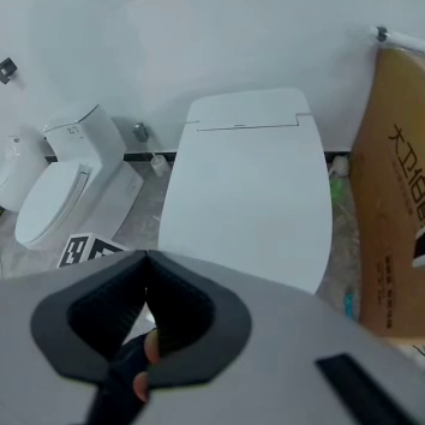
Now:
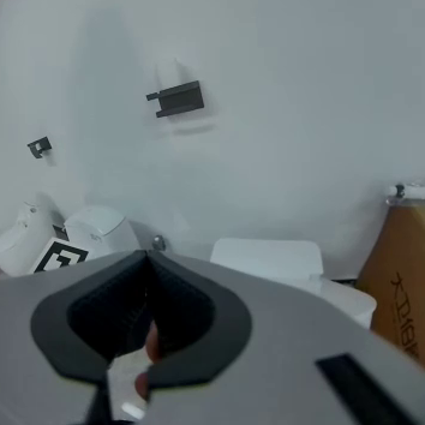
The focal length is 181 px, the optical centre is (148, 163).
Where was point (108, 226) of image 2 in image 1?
[82, 112]
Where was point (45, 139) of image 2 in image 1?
[8, 61]
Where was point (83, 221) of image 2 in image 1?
[59, 118]
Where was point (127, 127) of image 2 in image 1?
[81, 8]
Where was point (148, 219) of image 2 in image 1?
[124, 107]
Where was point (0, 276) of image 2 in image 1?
[7, 218]
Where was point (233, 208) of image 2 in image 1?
[205, 68]
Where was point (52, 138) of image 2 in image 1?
[15, 58]
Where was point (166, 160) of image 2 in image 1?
[126, 30]
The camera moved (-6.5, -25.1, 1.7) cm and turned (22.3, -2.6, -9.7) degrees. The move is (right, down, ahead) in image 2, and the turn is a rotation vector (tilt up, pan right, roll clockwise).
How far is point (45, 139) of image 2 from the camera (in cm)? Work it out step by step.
Match in image 1: (8, 61)
Lens distortion: too large to triangulate
Depth ≈ 123.0 cm
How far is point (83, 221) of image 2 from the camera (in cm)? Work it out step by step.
Match in image 1: (59, 118)
Lens distortion: too large to triangulate
Depth ≈ 87.0 cm
